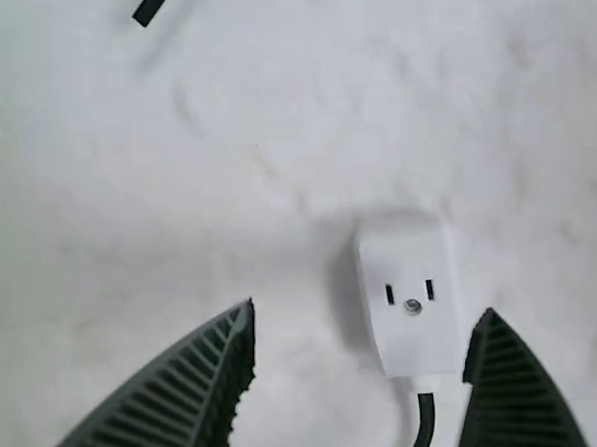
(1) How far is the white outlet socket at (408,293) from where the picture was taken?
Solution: 15.6 centimetres
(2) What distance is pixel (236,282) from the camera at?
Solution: 16.2 centimetres
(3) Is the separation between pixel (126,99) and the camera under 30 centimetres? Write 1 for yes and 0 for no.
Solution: 1
